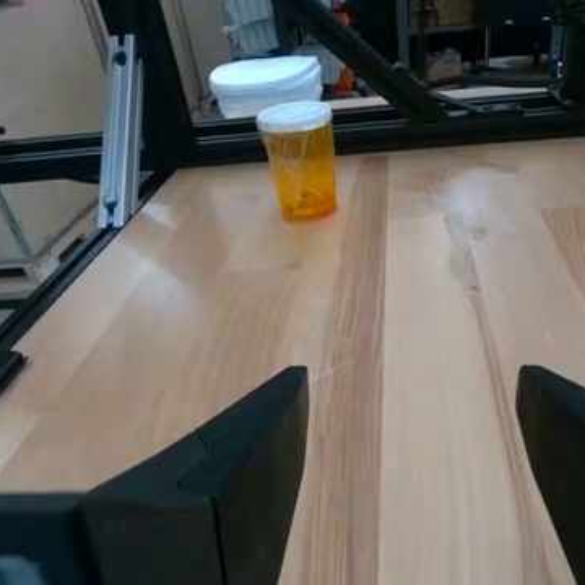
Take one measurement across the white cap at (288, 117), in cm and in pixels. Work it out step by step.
Physical size ≈ 4.5 cm
Edges: (257, 117), (330, 117)
Size in pixels = 330 − 257 = 73 px
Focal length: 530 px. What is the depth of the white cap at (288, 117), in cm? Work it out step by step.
Distance from the camera = focal length × physical size ÷ size in pixels = 530 × 4.5 ÷ 73 = 32.7 cm
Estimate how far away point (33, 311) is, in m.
0.286
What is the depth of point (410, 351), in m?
0.227
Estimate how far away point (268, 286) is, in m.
0.282
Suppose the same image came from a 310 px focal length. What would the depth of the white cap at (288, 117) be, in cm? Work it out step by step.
Distance from the camera = focal length × physical size ÷ size in pixels = 310 × 4.5 ÷ 73 = 19.1 cm
